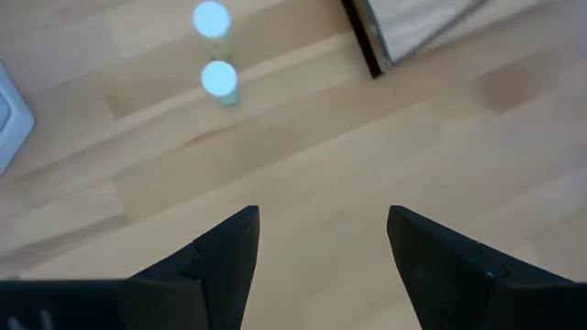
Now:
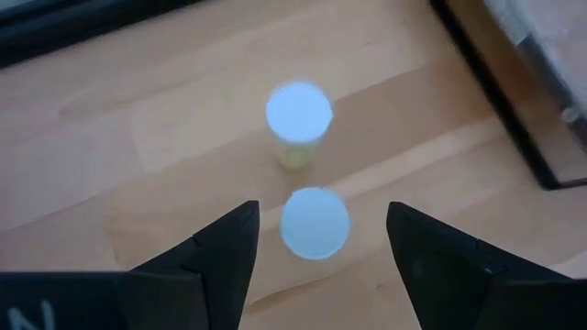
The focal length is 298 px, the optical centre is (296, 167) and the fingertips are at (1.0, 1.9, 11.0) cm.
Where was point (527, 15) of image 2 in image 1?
out of view
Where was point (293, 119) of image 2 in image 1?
[208, 24]
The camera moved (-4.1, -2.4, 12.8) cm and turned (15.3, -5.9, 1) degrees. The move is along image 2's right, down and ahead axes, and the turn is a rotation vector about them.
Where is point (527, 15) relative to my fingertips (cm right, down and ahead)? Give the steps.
In image 1: out of view, so can't triangulate
Depth by eye ~ 15.1 cm
Right of the camera ~ 11.9 cm
Down from the camera ~ -7.8 cm
From the fingertips = (right, down, depth) - fingertips = (11.9, -7.8, 15.1) - (1.0, 1.9, 11.0) = (10.9, -9.7, 4.1) cm
Between the fingers? no
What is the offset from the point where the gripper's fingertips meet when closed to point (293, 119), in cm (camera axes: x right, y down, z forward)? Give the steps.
In image 1: (208, 24)
Lens distortion: small
Without the rotation = (208, 24) rotated by (-15.3, 5.9, -1) degrees = (245, 116)
Shift in x = 245 - 293 = -48 px
Pixels from centre = 245 - 296 = -51 px
Depth = (focal length * move right - pixels from centre * move ahead) / shift = (298 * (-4.1) - (-51) * 12.8) / (-48) = (-1221.8 - (-652.8)) / (-48) = -569 / (-48) = 11.9 cm
Right of the camera = (x - centre x) * depth / focal length = (293 - 296) * 11.9 / 298 = -0.1 cm
Down from the camera = (y - centre y) * depth / focal length = (119 - 167) * 11.9 / 298 = -1.9 cm
From the fingertips = (right, down, depth) - fingertips = (-0.1, -1.9, 11.9) - (1.0, 1.9, 11.0) = (-1.1, -3.8, 0.9) cm
Between the fingers? no
